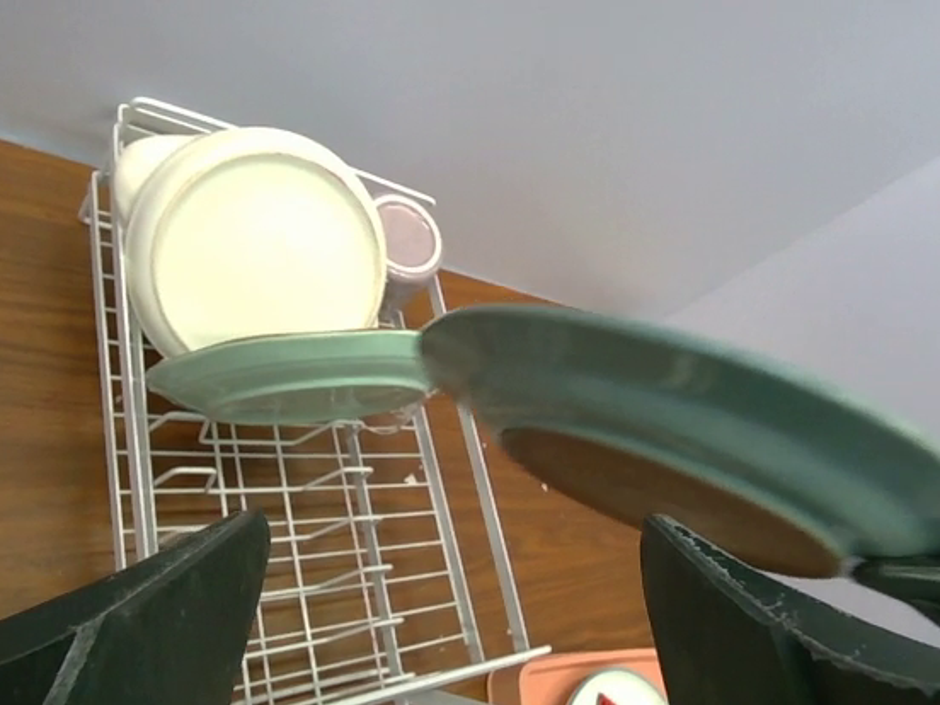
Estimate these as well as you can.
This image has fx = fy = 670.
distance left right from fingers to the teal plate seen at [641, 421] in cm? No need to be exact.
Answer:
Right 5 centimeters.
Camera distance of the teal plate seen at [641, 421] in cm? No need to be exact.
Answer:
19 centimeters.
